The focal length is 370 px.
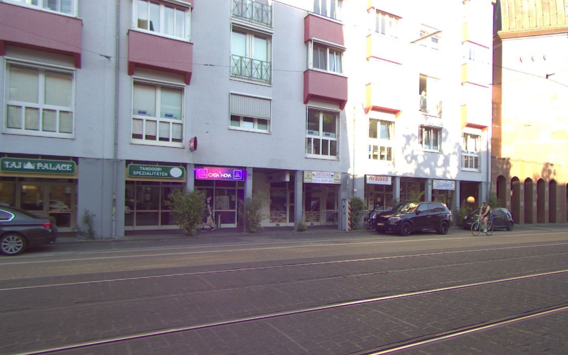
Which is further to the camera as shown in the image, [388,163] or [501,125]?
[501,125]

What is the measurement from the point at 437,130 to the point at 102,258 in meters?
21.5

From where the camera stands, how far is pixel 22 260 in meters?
9.47

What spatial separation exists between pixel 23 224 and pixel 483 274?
12.6 metres

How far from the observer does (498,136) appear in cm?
3267

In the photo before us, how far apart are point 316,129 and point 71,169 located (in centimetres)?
1160

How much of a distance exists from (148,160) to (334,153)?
9659mm

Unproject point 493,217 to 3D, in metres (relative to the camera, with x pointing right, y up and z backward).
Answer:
(11.23, -2.04, -19.23)

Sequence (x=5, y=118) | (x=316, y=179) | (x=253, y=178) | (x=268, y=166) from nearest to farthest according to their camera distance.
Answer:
(x=5, y=118) → (x=268, y=166) → (x=316, y=179) → (x=253, y=178)

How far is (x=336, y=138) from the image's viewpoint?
20.2 m

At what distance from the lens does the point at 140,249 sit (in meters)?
12.0

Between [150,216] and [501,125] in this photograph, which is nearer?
[150,216]

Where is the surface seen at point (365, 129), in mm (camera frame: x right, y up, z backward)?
(4707, 2654, -21098)

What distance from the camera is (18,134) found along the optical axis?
13.5 metres

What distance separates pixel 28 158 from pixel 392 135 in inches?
716

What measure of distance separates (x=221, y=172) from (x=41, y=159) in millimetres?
6944

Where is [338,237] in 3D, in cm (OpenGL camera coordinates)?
(243, -257, -1619)

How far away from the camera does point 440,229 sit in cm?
1972

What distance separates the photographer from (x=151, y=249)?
11.9 m

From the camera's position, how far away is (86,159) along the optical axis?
571 inches

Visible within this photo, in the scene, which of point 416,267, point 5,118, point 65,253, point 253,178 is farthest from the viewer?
point 253,178

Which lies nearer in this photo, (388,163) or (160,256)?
(160,256)

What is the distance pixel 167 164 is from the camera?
15.9 metres
